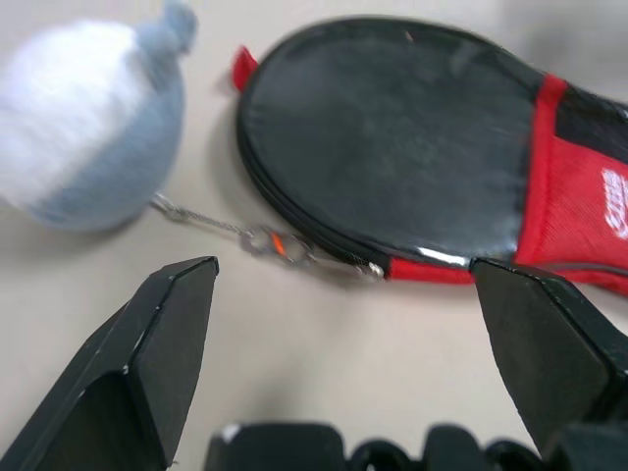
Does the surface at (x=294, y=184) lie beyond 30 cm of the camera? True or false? false
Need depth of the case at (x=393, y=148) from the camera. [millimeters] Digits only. 187
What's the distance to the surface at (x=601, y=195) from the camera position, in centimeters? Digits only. 18.1
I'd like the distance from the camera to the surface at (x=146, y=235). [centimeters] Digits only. 16.8
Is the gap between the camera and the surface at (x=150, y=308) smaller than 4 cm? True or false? false
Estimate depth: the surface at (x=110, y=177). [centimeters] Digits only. 14.0
